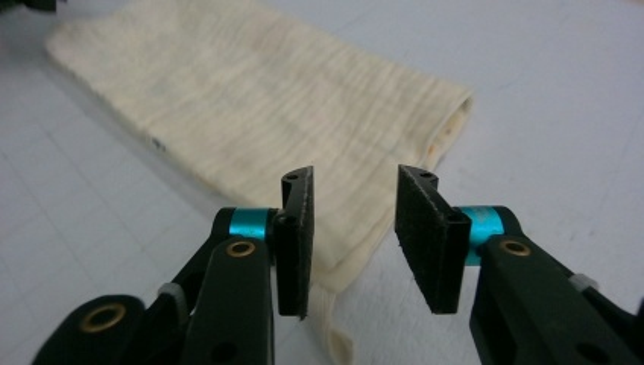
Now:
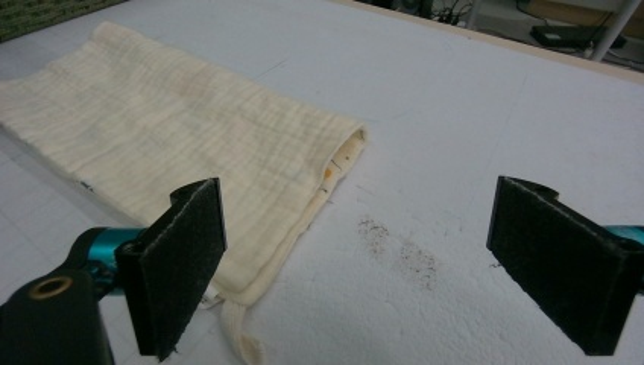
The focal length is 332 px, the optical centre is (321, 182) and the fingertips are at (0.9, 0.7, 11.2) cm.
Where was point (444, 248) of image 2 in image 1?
[570, 255]
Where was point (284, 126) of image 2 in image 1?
[376, 90]
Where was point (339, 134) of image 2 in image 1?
[445, 104]
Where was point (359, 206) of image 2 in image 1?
[462, 193]
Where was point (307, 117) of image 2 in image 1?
[404, 81]
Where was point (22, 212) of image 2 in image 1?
[96, 171]
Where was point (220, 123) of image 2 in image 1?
[301, 83]
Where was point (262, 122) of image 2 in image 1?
[349, 84]
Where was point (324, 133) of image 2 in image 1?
[426, 100]
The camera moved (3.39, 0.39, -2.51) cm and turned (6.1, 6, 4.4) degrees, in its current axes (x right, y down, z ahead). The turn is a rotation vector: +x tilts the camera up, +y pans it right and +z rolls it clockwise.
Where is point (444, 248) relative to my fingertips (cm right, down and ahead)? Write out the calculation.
In image 1: (570, 255)
Lens distortion: small
Without the rotation = (570, 255) rotated by (-6.1, -6, -4.4) degrees = (531, 269)
Shift in x = 531 − 444 = 87 px
Pixels from centre = 531 − 321 = 210 px
Depth = (focal length × move right − pixels from centre × move ahead) / shift = (332 × 3.39 − 210 × (-2.51)) / 87 = (1125.48 − (-527.1)) / 87 = 1652.58 / 87 = 19.0 cm
Right of the camera = (x − centre x) × depth / focal length = (444 − 321) × 19.0 / 332 = 7.0 cm
Down from the camera = (y − centre y) × depth / focal length = (248 − 182) × 19.0 / 332 = 3.8 cm
Offset = (right, down, depth) − fingertips = (7.0, 3.8, 19.0) − (0.9, 0.7, 11.2) = (6.1, 3.1, 7.8) cm
Would the fingertips close on that exact spot? no
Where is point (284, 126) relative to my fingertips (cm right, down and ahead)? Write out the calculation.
In image 1: (376, 90)
Lens distortion: small
Without the rotation = (376, 90) rotated by (-6.1, -6, -4.4) degrees = (334, 125)
Shift in x = 334 − 284 = 50 px
Pixels from centre = 334 − 321 = 13 px
Depth = (focal length × move right − pixels from centre × move ahead) / shift = (332 × 3.39 − 13 × (-2.51)) / 50 = (1125.48 − (-32.63)) / 50 = 1158.11 / 50 = 23.2 cm
Right of the camera = (x − centre x) × depth / focal length = (284 − 321) × 23.2 / 332 = -2.6 cm
Down from the camera = (y − centre y) × depth / focal length = (126 − 182) × 23.2 / 332 = -3.9 cm
Offset = (right, down, depth) − fingertips = (-2.6, -3.9, 23.2) − (0.9, 0.7, 11.2) = (-3.5, -4.6, 12.0) cm
Would the fingertips close on that exact spot? no
